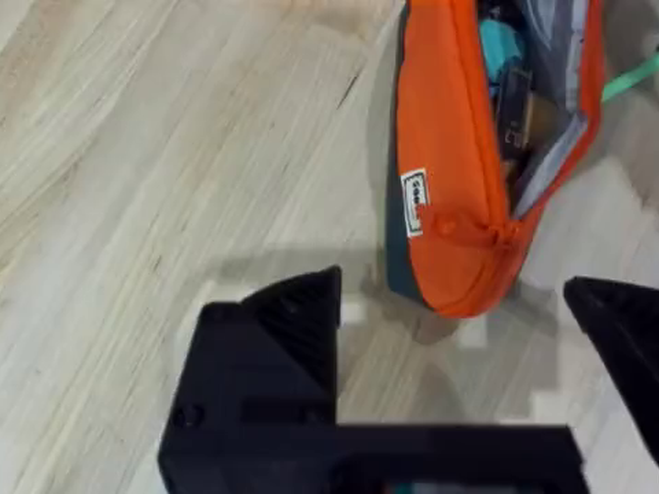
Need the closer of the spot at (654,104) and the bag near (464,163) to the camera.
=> The bag near (464,163)
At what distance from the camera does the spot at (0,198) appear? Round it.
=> 35 centimeters
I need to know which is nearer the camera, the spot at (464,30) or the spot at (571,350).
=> The spot at (464,30)
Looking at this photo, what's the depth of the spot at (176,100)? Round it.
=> 35 centimeters
